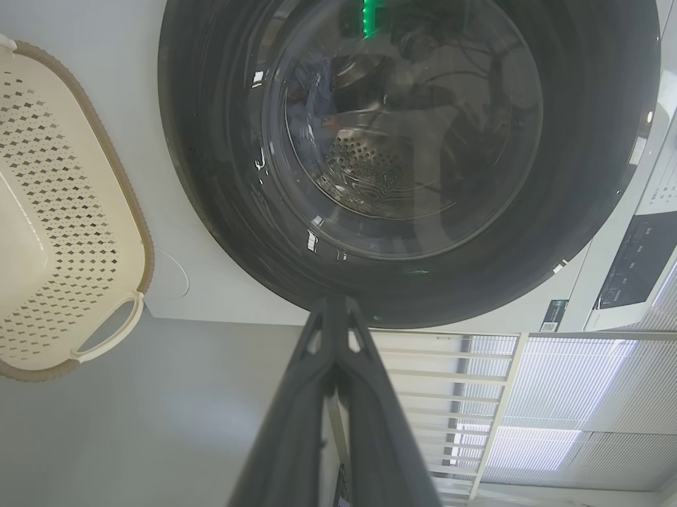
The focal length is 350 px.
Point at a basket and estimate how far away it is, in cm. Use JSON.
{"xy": [23, 248], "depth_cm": 41.8}
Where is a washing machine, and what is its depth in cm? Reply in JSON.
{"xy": [434, 157], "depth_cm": 39.9}
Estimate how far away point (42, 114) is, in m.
0.349
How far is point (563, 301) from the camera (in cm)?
45.7
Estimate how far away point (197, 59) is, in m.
0.311
